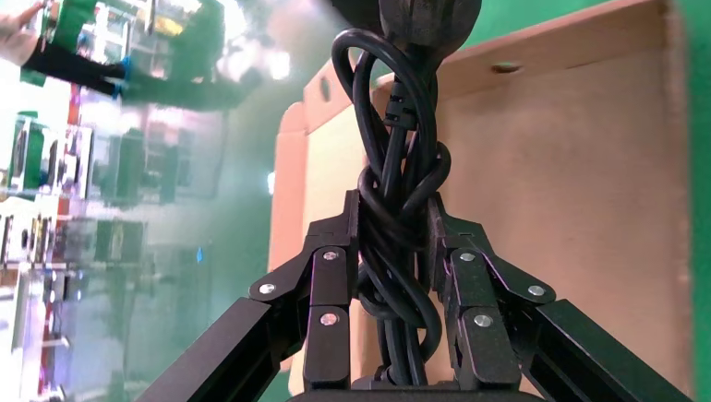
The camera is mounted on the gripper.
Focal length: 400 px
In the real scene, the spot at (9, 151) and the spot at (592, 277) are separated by 518.1 centimeters, point to point.
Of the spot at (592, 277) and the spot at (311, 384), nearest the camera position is the spot at (311, 384).
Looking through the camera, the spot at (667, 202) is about 19.5 centimeters away.
